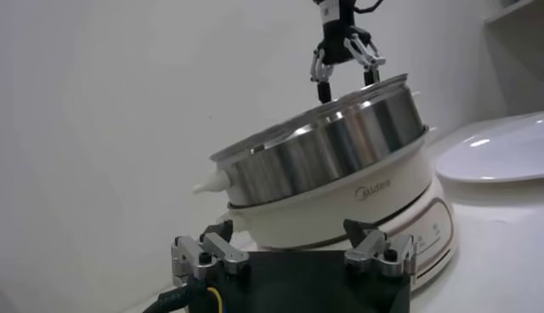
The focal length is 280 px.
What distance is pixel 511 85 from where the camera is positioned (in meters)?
0.95

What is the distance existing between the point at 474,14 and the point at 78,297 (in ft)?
4.48

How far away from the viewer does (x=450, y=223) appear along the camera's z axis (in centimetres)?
30.4

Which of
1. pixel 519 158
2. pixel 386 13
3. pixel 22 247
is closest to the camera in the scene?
pixel 519 158

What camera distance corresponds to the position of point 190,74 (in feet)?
2.16

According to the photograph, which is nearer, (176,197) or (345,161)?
(345,161)

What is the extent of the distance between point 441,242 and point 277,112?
1.677ft

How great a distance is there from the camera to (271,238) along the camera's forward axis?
0.32 meters

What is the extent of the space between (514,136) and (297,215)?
0.57 meters

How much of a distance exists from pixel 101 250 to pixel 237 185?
0.48 meters

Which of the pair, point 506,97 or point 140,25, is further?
point 506,97

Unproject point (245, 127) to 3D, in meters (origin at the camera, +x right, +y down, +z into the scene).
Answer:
(-0.074, -0.080, 0.701)

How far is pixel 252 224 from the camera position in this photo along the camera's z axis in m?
0.33

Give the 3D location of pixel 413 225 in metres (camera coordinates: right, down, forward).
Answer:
(0.138, 0.066, 0.277)

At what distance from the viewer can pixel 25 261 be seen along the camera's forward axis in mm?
576

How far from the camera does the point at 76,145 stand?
59.5 centimetres

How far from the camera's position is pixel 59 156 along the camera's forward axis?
0.59 metres

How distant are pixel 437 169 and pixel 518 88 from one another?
70.6cm

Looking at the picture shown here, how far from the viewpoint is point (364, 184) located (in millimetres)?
268

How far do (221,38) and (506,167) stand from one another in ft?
2.11

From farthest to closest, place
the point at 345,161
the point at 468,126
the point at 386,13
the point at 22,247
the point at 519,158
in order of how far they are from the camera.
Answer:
the point at 468,126, the point at 386,13, the point at 22,247, the point at 519,158, the point at 345,161

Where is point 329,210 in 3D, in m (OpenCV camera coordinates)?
(0.054, 0.051, 0.276)
